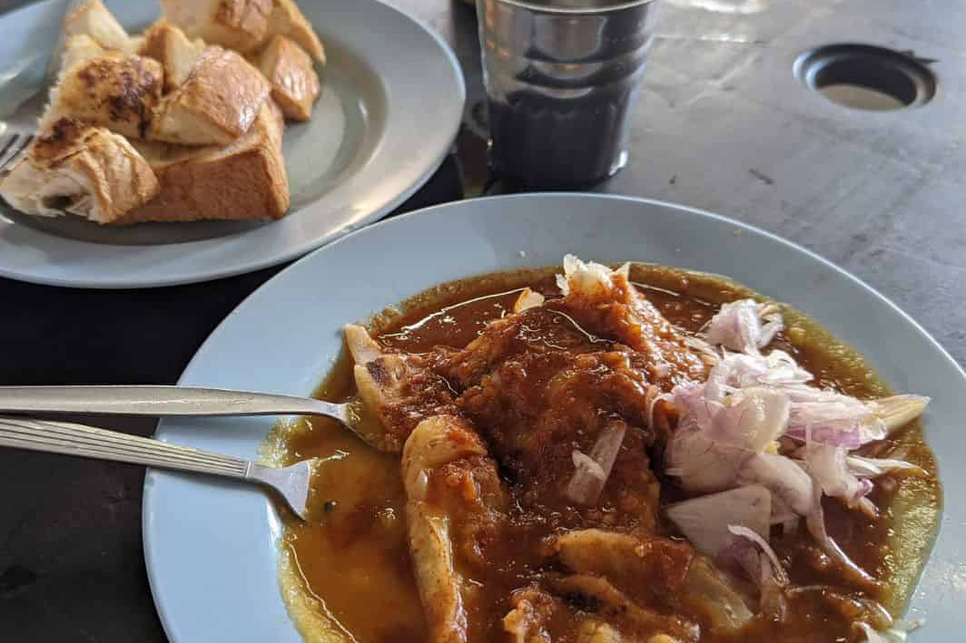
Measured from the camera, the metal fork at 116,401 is 39 centimetres away.
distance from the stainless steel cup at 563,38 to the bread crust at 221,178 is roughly 11 centimetres
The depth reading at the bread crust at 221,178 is 46 centimetres.
